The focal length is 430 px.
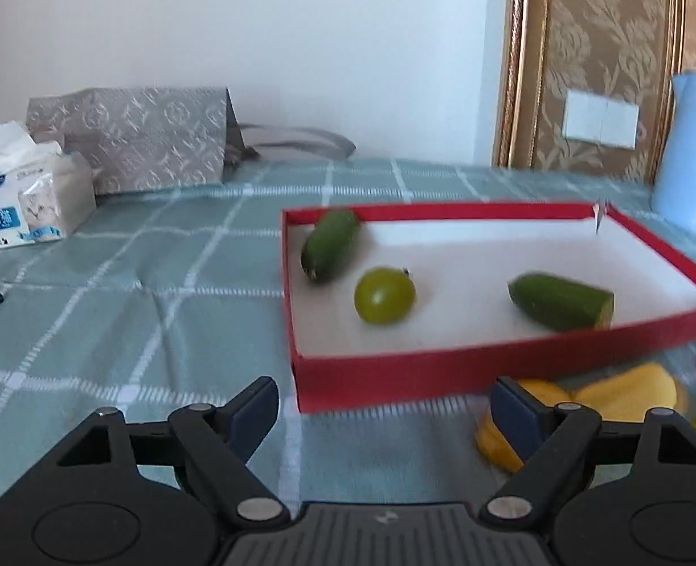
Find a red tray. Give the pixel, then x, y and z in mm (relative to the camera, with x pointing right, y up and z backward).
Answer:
(504, 358), at (73, -36, -188)

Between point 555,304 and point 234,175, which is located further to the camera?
point 234,175

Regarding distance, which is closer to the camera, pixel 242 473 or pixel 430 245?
pixel 242 473

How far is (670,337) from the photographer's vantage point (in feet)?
0.700

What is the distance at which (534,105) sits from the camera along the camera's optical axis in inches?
25.28

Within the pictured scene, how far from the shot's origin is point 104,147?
44.1 centimetres

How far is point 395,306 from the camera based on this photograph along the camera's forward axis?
0.237 metres

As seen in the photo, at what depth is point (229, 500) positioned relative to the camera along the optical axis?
6.3cm

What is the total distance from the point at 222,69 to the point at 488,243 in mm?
605

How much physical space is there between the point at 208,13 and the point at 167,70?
131 mm

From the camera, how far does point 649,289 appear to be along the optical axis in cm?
29.0

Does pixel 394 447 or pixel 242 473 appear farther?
pixel 394 447

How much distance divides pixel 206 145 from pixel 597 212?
443 millimetres

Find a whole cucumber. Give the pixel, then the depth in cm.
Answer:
(332, 244), 29.2 cm

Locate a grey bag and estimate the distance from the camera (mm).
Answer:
[146, 136], 453 mm

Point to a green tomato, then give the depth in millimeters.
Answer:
[385,297], 235 millimeters

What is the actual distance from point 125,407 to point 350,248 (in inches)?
7.43

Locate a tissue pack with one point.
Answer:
(20, 199)

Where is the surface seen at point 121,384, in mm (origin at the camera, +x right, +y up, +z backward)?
(-123, -54, -202)

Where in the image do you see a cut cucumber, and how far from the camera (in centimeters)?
(561, 301), 23.1 centimeters

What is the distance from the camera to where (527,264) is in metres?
0.324

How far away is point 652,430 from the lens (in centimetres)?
7.3

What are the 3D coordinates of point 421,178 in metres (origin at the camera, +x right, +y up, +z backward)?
(0.096, 0.139, -0.547)
